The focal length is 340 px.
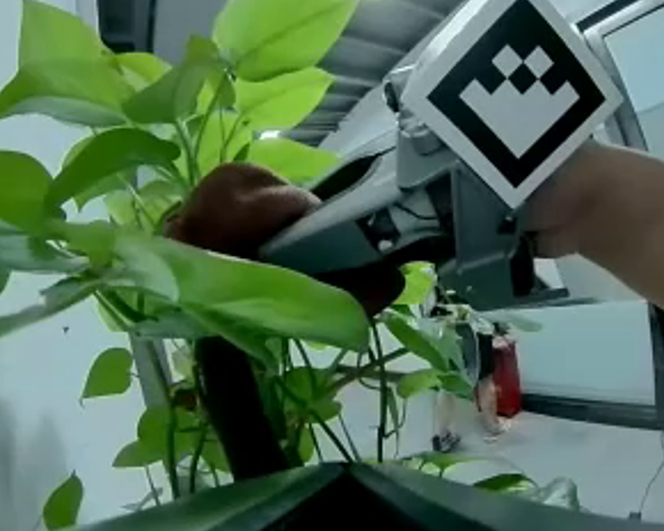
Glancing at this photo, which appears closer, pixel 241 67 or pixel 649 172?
pixel 649 172

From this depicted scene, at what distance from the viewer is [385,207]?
15.5 cm

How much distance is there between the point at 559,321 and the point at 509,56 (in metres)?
2.695

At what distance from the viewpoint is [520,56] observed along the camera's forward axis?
4.05 inches

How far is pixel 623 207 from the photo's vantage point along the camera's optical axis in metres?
0.138

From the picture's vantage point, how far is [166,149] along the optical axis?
0.762ft

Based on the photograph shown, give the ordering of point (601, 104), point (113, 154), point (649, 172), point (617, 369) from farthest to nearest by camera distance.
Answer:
1. point (617, 369)
2. point (113, 154)
3. point (649, 172)
4. point (601, 104)

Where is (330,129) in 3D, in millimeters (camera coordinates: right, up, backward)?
(-22, 1761, -4338)

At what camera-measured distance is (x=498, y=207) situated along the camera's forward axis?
136mm

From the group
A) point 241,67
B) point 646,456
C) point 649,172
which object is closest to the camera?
point 649,172

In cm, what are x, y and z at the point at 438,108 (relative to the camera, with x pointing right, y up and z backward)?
(3.8, 5.7, -11.6)

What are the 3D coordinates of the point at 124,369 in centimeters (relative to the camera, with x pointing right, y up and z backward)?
(-29.1, -14.1, -43.0)

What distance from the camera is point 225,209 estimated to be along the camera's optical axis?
0.597 feet

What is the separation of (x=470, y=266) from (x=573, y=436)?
8.643 feet

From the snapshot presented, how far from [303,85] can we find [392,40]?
3.103m

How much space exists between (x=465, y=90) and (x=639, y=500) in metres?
2.194

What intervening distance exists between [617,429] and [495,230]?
2719 mm

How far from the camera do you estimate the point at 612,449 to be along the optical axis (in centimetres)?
159.1

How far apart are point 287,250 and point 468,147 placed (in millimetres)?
104

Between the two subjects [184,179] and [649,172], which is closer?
[649,172]

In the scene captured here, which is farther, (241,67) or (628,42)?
(628,42)

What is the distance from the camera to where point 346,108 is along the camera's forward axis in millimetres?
3918

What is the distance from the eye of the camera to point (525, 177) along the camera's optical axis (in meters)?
0.124
